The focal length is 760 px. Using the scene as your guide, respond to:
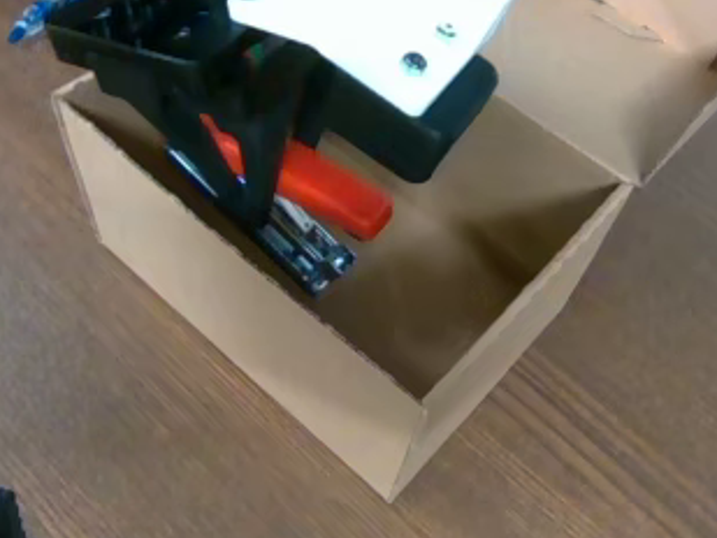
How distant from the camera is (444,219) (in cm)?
39.5

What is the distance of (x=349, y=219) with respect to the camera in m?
0.29

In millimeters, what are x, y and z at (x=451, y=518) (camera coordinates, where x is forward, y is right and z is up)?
(320, 40, -105)

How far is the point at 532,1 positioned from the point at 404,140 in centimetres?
19.8

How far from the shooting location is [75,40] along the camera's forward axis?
0.23m

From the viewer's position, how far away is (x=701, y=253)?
403 millimetres

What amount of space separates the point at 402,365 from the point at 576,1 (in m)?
0.21

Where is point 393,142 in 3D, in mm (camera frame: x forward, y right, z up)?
(233, 11, 39)

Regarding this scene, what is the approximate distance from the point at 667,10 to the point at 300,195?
227 millimetres

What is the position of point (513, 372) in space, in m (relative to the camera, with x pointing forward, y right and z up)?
(0.358, 0.074, -0.049)

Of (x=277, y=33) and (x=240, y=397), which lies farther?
(x=240, y=397)

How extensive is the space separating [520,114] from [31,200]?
252 millimetres

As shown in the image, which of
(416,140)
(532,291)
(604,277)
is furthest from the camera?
(604,277)

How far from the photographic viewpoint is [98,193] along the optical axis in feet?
1.08

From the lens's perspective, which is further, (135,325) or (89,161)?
(135,325)

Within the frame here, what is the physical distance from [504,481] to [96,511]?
17.2 centimetres

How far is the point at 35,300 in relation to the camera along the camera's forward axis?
36.3cm

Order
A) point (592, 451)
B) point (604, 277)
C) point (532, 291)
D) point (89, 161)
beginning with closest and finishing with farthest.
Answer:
point (532, 291) → point (89, 161) → point (592, 451) → point (604, 277)

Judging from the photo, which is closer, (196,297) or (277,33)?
(277,33)

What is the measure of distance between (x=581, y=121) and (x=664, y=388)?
13.8 centimetres

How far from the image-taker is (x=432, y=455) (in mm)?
333

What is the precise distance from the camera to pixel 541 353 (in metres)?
0.36

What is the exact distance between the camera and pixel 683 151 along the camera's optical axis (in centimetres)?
44.4
